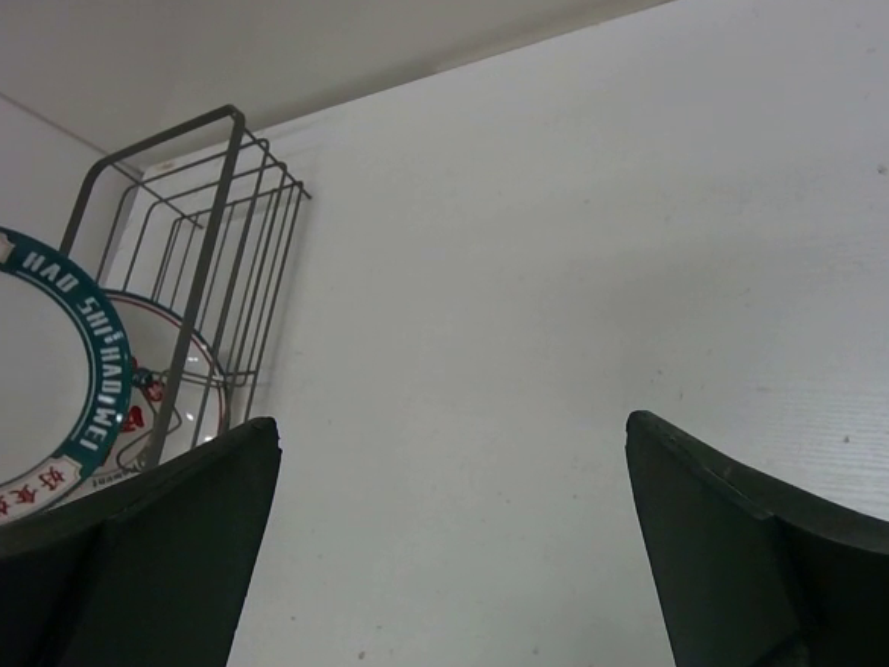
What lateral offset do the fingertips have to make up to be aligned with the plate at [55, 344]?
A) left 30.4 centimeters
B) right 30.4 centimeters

A

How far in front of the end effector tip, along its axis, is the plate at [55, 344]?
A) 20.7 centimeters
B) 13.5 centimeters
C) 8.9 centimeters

A

